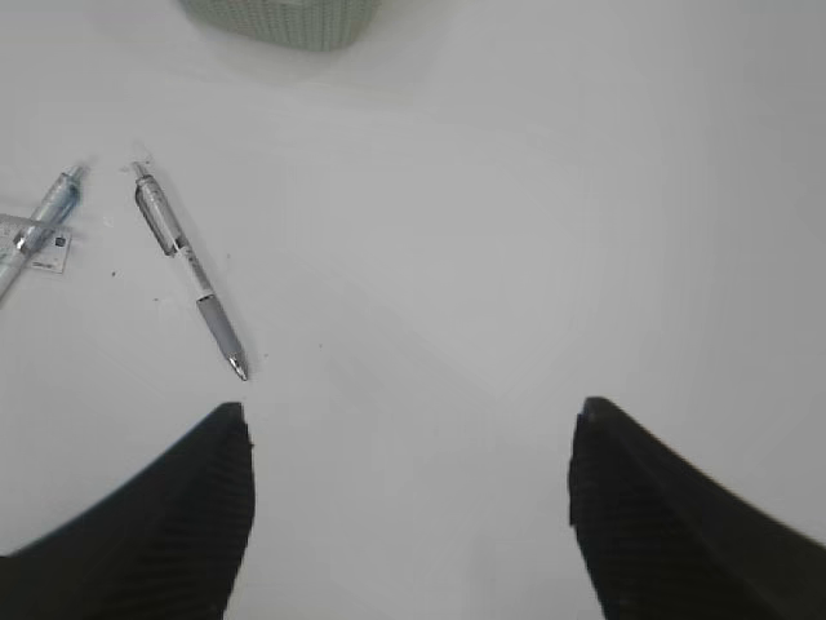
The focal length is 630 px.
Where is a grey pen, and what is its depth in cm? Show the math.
Pixel: (150, 199)
Edge pixels: (131, 165), (247, 374)
Span in pixels = sqrt((247 - 131)^2 + (374 - 165)^2) = 239 px
Real span: about 14.9 cm
Distance from the camera = focal length * real span / span in pixels = 630 * 14.9 / 239 = 39.3 cm
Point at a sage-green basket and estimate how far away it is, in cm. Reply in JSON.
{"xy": [305, 25], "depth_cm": 37.4}
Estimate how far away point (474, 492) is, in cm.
39.8
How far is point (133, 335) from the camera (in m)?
0.385
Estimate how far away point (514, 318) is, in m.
0.415
